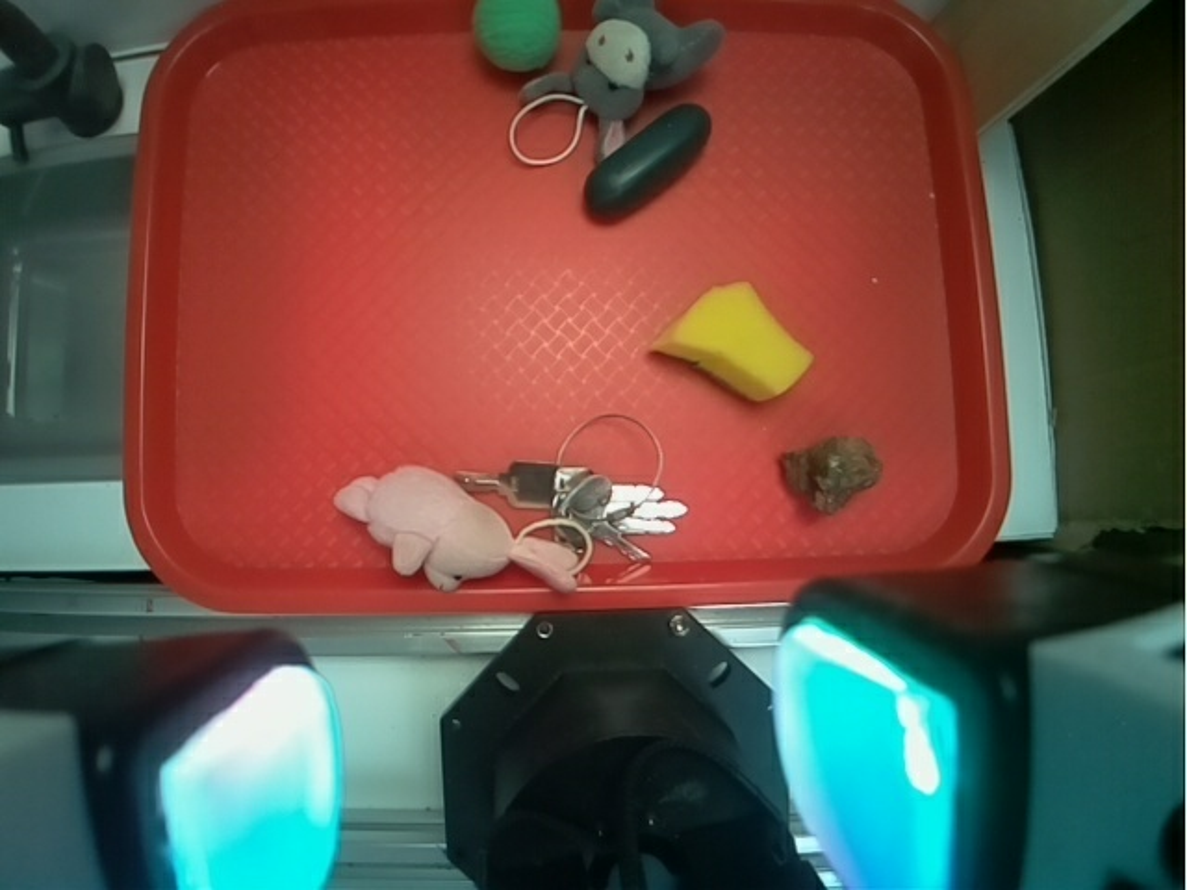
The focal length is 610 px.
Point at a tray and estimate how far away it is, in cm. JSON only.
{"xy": [370, 279], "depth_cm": 30.0}
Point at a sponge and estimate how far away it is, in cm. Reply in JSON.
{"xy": [735, 343], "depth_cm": 28.1}
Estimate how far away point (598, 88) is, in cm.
28.7
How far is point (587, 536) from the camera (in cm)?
28.2
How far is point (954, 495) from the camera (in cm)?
29.9
